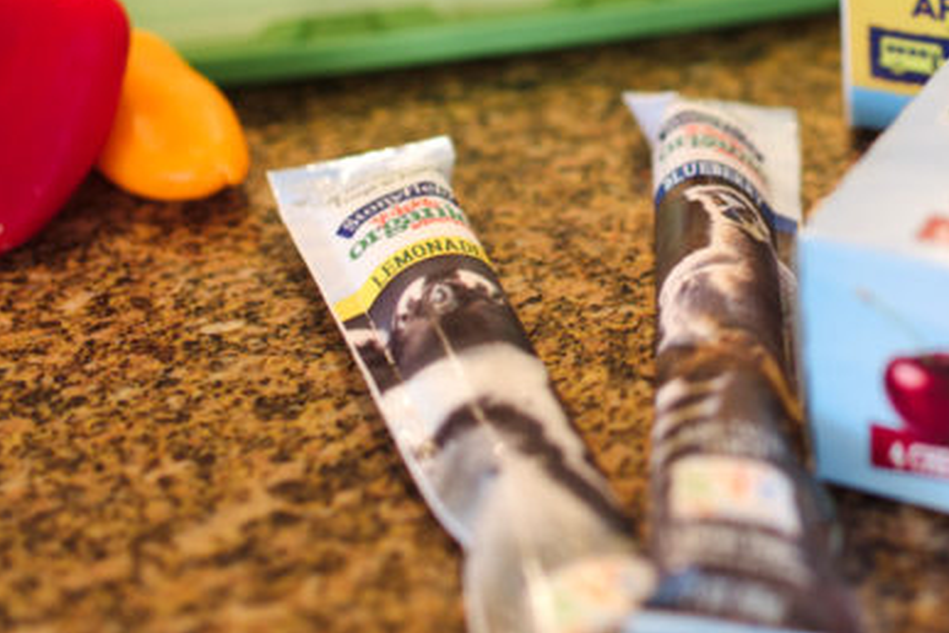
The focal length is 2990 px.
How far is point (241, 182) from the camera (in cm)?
59.1
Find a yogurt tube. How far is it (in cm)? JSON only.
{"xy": [734, 398], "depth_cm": 48.6}
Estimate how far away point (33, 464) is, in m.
0.510
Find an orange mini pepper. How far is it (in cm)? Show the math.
Location: (172, 128)
Endpoints: (138, 30), (197, 197)
Span in pixels = √((197 − 138)² + (197 − 30)²) = 177 px
True span ≈ 3.4 cm
Depth = focal length × true span ÷ span in pixels = 2990 × 3.4 ÷ 177 = 57.4 cm
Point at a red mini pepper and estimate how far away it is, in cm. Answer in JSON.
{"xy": [20, 104], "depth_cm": 56.8}
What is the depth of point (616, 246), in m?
0.564
